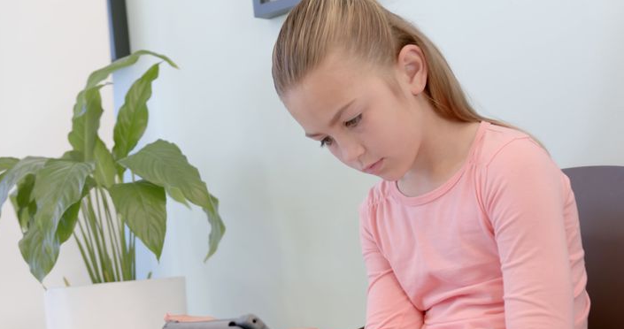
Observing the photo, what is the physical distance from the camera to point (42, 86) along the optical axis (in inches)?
86.0

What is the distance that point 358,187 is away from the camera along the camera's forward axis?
184 cm

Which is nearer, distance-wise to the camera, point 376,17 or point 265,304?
point 376,17

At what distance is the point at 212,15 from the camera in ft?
7.00

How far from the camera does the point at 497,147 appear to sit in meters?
1.14

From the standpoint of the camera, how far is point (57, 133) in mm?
2193

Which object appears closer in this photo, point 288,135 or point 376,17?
point 376,17

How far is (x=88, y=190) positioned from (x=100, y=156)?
7 centimetres

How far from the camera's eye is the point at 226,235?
7.00 feet

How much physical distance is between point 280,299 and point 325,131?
3.11 ft

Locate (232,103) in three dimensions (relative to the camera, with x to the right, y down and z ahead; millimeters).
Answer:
(-181, -138, 2095)

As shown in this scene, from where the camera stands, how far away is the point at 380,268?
1.32 meters

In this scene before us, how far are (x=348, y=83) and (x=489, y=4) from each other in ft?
2.01

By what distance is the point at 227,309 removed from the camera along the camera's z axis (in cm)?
213

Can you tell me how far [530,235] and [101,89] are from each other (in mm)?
1480

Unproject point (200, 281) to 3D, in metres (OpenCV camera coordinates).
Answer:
(-0.27, 0.28, 2.20)

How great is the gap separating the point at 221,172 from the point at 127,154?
282 mm

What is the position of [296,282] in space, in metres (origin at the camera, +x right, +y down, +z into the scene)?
(-0.03, 0.26, 1.97)

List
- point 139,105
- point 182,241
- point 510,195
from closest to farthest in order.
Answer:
point 510,195 → point 139,105 → point 182,241

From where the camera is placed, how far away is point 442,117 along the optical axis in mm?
1212

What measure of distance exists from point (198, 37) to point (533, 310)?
135cm

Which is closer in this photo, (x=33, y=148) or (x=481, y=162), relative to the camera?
(x=481, y=162)

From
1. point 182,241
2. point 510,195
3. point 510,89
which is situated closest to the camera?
point 510,195
